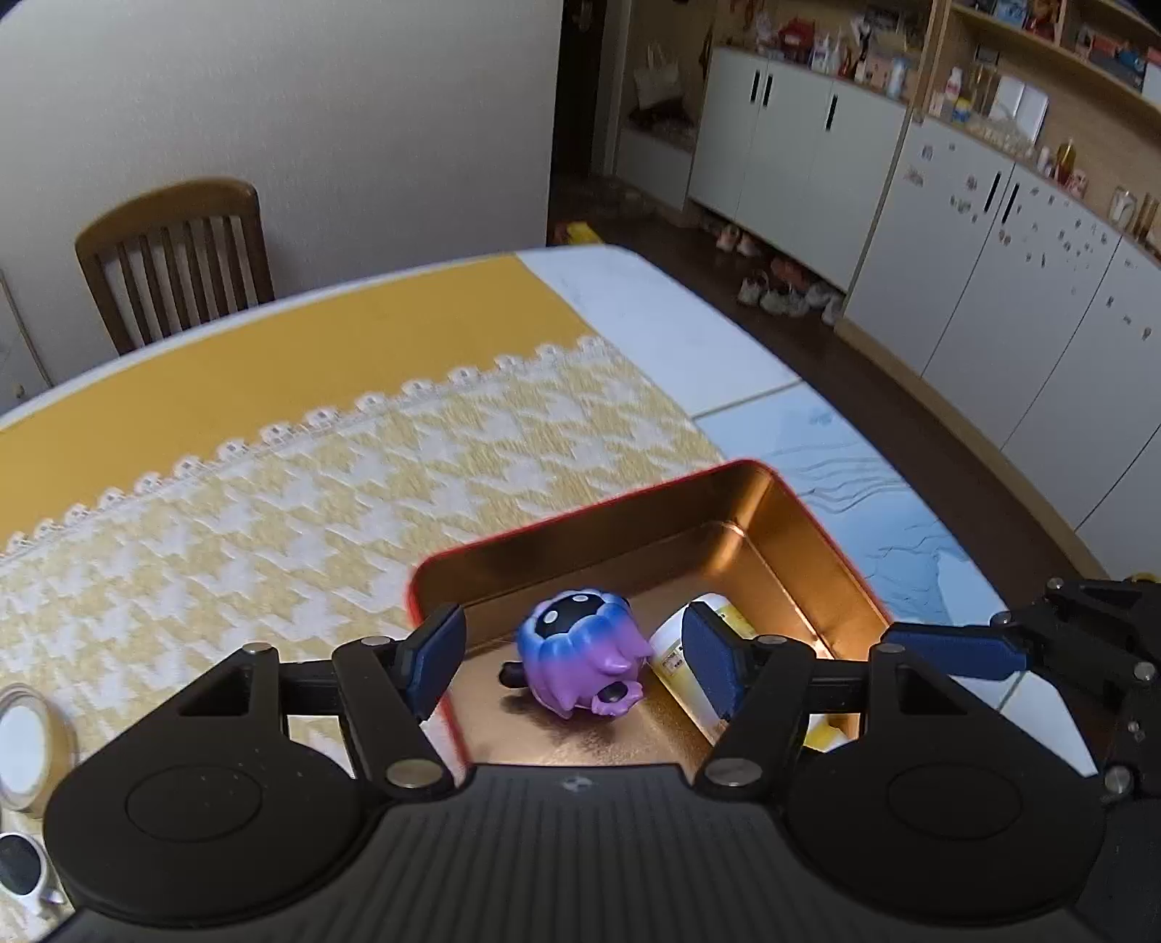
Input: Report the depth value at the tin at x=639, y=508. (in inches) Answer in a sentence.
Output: In this image, the depth of the tin at x=639, y=508 is roughly 9.8 in.
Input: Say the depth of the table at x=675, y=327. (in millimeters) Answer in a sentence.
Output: The camera sees the table at x=675, y=327 at a depth of 454 mm.
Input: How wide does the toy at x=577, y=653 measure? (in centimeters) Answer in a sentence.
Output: The breadth of the toy at x=577, y=653 is about 5.2 cm.
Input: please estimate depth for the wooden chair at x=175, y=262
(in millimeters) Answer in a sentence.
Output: Looking through the camera, the wooden chair at x=175, y=262 is about 782 mm away.
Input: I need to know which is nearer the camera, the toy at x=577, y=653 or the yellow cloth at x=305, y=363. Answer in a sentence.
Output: Between the toy at x=577, y=653 and the yellow cloth at x=305, y=363, the one more in the foreground is the toy.
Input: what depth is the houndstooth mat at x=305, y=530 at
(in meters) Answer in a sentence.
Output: Seen from the camera, the houndstooth mat at x=305, y=530 lies at a depth of 0.283 m.
